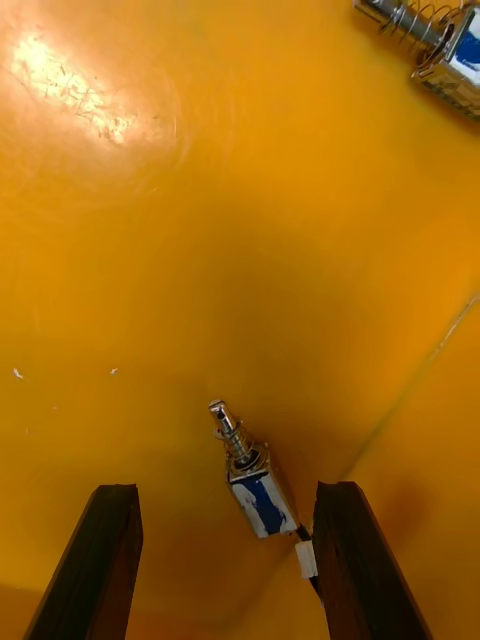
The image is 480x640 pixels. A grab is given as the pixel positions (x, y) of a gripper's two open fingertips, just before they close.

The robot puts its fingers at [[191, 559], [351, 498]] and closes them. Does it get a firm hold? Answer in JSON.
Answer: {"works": false, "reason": "slips"}

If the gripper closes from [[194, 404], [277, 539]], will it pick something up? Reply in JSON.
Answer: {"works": false, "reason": "blocked"}

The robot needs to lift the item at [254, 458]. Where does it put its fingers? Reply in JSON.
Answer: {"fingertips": [[198, 495], [301, 445]]}

